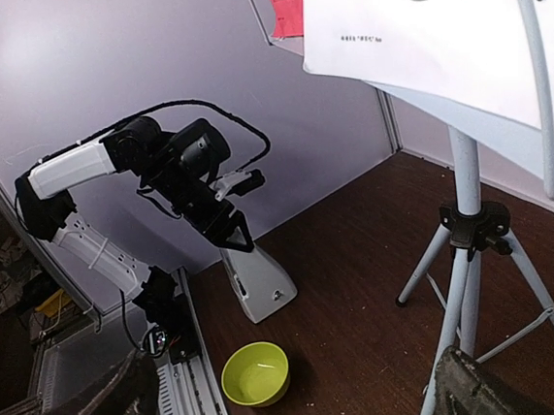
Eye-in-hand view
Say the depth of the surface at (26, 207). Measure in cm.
45.7cm

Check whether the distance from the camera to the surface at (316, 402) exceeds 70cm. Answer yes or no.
no

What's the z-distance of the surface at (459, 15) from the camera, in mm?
76mm

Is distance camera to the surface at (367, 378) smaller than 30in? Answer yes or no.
yes

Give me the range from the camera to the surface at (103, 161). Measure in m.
0.432m

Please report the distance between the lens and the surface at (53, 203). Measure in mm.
492mm

